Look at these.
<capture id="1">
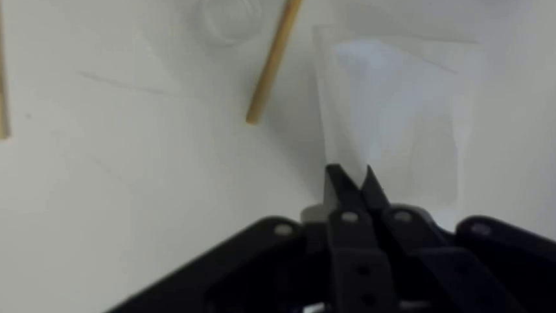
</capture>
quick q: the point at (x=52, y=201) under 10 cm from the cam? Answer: no
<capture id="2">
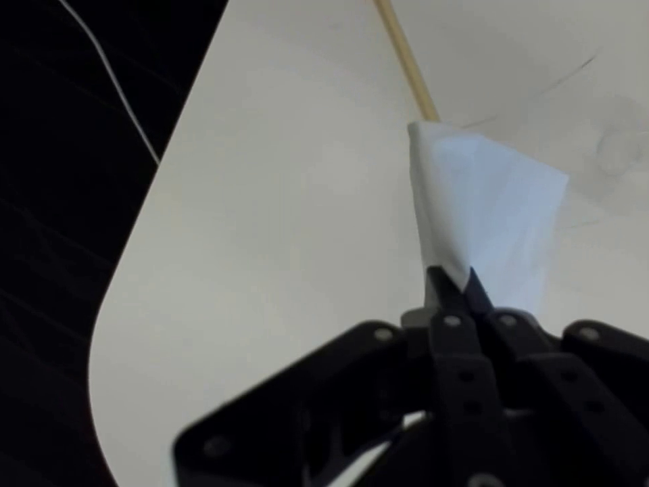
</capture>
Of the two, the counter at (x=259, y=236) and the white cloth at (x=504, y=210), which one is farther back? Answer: the counter
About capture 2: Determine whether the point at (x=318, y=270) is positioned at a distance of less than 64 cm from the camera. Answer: yes
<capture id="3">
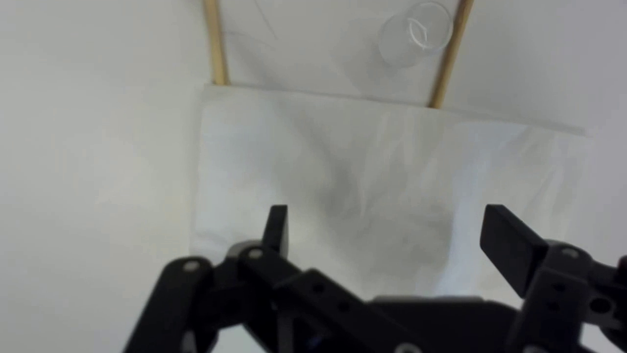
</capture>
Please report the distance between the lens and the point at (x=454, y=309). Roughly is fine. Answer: 9 cm
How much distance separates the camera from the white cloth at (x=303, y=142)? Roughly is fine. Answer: 19 cm
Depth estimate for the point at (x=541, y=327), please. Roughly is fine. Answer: 8 cm
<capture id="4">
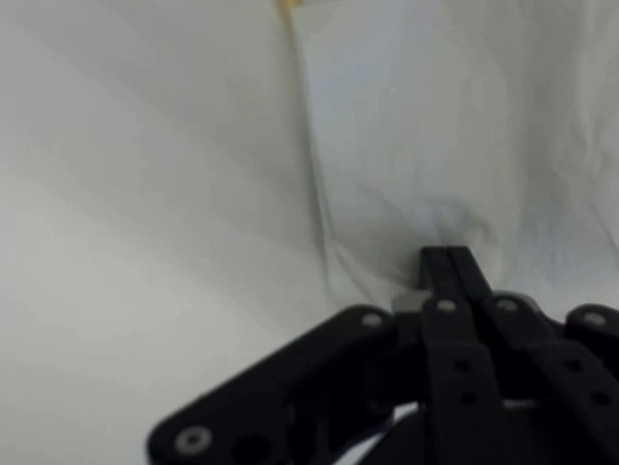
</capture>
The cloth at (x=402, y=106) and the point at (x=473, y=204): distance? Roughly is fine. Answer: 4 cm
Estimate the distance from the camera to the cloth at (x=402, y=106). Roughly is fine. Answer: 16 cm
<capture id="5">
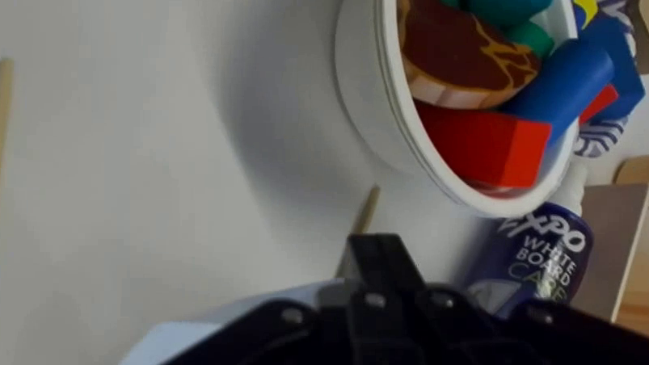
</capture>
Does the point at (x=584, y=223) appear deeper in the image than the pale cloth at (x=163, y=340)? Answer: yes
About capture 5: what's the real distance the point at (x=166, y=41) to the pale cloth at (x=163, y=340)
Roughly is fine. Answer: 12 cm
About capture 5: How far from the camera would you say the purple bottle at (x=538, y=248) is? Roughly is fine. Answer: 34 cm
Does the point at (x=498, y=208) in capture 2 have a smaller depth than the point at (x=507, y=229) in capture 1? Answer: no
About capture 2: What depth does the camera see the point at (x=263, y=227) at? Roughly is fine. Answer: 31 cm
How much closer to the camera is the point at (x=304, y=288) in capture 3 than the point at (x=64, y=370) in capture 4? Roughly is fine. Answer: 8 cm
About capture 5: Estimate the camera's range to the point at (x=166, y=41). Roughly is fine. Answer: 24 cm
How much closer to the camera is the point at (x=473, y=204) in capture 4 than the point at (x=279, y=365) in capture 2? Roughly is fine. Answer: 15 cm
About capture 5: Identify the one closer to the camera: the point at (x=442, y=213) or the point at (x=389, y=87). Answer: the point at (x=389, y=87)
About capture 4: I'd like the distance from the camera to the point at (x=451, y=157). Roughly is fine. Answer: 17 cm
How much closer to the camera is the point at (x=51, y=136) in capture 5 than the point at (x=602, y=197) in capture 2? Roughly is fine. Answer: 8 cm
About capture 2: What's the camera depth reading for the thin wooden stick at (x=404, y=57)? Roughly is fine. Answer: 29 cm
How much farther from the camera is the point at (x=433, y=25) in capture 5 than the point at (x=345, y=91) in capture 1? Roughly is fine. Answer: 11 cm
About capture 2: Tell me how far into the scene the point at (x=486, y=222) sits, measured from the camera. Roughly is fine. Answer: 16 cm
